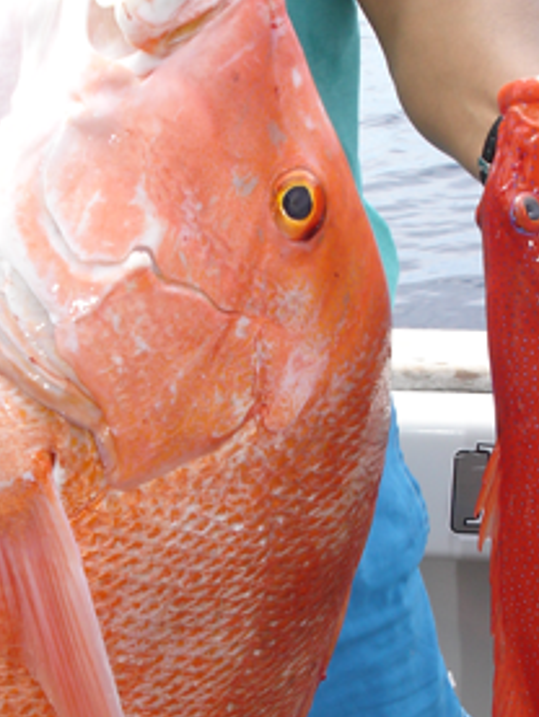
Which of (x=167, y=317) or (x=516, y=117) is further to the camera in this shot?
(x=516, y=117)

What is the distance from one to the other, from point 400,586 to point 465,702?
30.8 inches

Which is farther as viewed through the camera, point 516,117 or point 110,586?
point 516,117

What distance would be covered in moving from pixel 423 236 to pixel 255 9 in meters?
2.12

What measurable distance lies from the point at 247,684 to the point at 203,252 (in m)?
0.28

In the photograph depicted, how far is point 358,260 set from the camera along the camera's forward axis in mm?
821

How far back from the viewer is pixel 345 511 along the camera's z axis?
824 mm

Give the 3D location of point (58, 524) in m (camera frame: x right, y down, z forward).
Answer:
(-0.12, 0.09, 0.73)

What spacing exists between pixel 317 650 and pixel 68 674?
20 cm

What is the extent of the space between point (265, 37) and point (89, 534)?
1.02 feet

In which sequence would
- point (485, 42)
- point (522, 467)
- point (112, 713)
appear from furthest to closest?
point (485, 42)
point (522, 467)
point (112, 713)

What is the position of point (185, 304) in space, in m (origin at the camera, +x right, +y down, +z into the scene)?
(-0.05, -0.03, 0.77)

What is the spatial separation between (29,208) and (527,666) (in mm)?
497

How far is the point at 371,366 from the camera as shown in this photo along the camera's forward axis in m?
0.83

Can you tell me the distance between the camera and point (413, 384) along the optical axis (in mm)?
2051

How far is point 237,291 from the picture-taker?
2.57 ft

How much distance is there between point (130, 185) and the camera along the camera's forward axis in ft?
2.50

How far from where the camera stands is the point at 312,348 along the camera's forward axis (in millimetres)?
802

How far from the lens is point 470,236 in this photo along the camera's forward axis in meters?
2.97

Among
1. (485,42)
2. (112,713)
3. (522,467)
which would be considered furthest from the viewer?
(485,42)

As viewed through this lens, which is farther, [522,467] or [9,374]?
[522,467]

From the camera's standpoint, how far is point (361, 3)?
152 centimetres

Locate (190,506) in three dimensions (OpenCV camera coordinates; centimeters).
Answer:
(-5, 9, 77)
